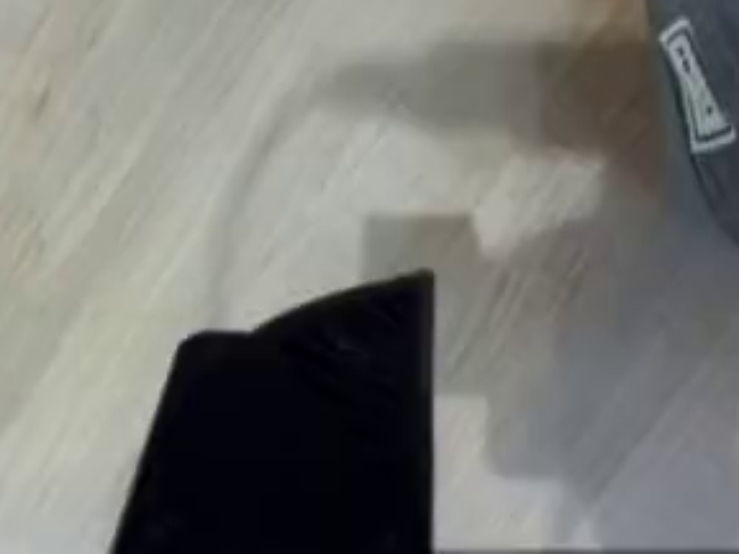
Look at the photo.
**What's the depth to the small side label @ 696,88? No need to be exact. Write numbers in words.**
Twenty-six centimetres

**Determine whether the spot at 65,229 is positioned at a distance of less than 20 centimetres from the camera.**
No

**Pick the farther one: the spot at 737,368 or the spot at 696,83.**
The spot at 737,368

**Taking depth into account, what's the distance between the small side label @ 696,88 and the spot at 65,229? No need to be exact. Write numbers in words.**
Twenty-two centimetres

